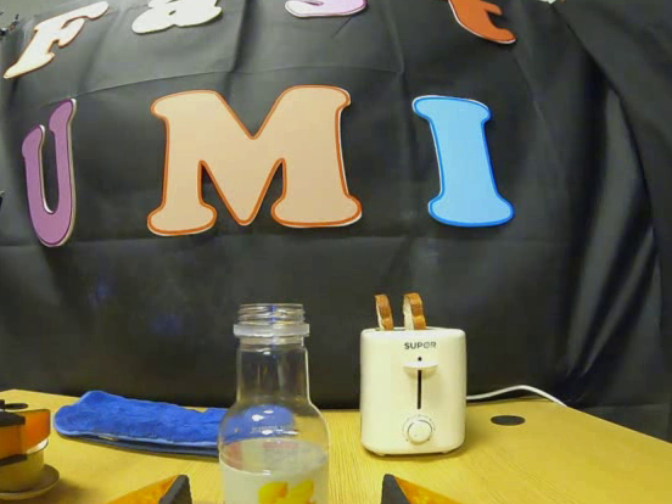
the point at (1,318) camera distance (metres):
0.523
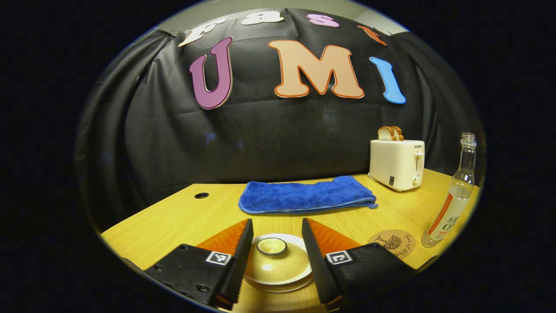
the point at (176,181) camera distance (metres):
0.498
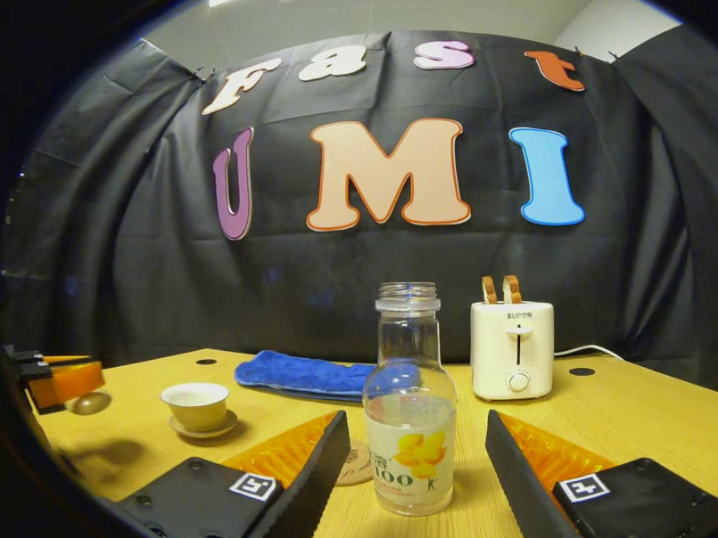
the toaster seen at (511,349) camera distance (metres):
0.329
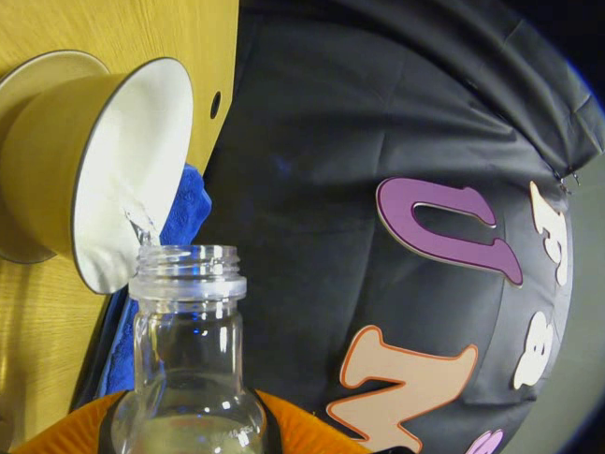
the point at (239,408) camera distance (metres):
0.084
